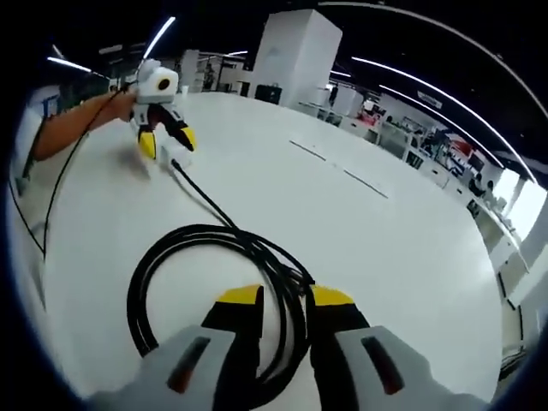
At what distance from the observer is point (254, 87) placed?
292.6 centimetres

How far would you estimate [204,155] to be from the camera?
0.315 meters

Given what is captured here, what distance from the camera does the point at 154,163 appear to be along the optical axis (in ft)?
0.854

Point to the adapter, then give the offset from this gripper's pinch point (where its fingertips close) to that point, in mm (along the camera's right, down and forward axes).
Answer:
(181, 158), offset (-174, -135, 116)

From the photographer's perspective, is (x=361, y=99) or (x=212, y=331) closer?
(x=212, y=331)

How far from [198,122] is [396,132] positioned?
1.921 metres

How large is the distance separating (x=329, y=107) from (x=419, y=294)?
2847 millimetres

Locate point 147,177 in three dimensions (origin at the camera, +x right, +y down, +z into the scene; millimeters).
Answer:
(-218, -50, 225)

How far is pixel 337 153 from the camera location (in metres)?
0.503

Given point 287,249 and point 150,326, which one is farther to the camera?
point 287,249

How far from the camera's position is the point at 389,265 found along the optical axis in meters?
0.196

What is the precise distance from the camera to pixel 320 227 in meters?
0.226

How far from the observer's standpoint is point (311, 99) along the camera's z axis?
8.251ft

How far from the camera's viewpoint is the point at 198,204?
0.208 m

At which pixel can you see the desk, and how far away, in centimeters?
(394,248), 22.3 centimeters

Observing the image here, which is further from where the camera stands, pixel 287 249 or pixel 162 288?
pixel 287 249

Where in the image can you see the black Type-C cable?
(205, 257)

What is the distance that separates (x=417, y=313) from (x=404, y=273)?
2.39 inches

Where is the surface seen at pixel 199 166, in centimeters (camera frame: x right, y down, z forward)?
(-14.6, -7.3, 28.0)

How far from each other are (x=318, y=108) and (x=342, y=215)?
2.534 m
